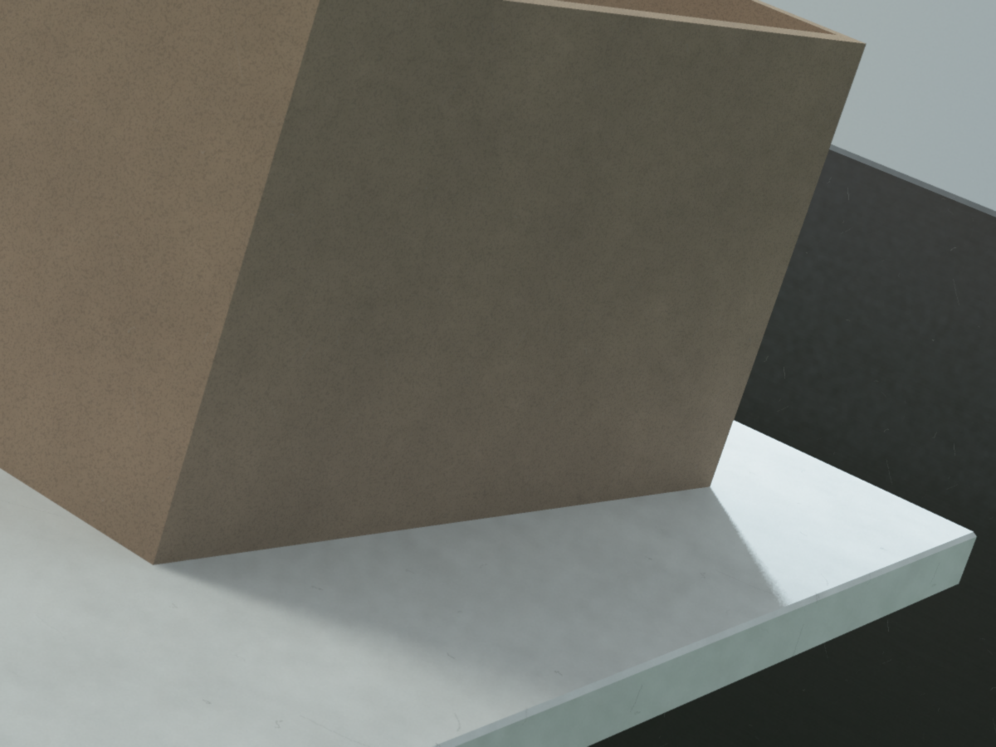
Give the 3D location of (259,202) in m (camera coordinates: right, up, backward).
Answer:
(-0.082, 0.059, -0.938)

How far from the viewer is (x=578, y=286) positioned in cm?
112.0

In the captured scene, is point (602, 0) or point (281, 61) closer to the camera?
point (281, 61)

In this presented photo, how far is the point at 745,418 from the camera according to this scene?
1.650 metres

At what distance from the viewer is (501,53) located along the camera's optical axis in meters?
1.012

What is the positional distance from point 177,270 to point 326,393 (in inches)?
3.32

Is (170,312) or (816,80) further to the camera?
(816,80)

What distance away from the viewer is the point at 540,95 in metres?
1.042

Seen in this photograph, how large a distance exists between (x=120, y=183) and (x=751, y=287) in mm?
360

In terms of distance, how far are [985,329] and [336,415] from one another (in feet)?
2.115

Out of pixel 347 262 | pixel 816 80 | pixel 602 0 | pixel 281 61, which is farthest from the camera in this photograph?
pixel 602 0

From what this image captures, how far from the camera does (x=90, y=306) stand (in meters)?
0.988

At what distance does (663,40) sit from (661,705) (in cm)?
26.6

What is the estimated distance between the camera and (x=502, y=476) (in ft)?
3.721

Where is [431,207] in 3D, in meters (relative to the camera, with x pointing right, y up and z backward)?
(-0.025, 0.062, -1.017)

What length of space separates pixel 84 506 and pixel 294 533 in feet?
0.279

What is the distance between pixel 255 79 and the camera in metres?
0.937

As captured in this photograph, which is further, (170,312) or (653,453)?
(653,453)

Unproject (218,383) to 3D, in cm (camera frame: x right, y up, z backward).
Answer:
(-9.9, -0.4, -96.2)

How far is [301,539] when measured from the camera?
104.0 centimetres

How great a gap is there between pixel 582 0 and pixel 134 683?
0.533 metres

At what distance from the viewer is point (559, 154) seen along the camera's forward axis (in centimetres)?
106.9

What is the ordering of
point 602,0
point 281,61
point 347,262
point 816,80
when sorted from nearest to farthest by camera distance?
point 281,61
point 347,262
point 816,80
point 602,0
